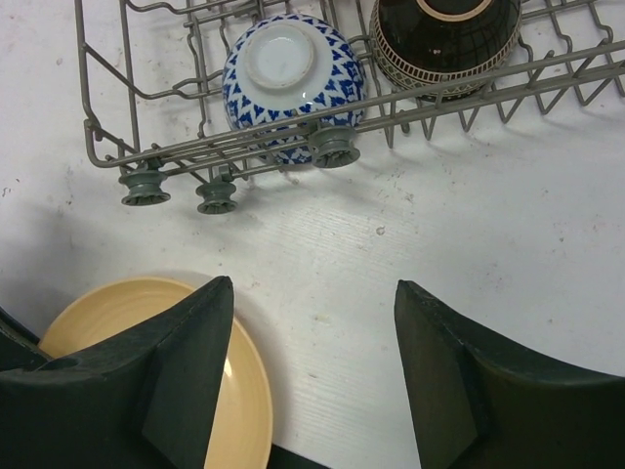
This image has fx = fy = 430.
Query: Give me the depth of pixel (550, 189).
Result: 308mm
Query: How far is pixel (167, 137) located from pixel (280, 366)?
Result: 215mm
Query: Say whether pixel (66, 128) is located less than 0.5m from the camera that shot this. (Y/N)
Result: Y
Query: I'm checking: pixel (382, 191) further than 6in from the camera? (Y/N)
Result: Y
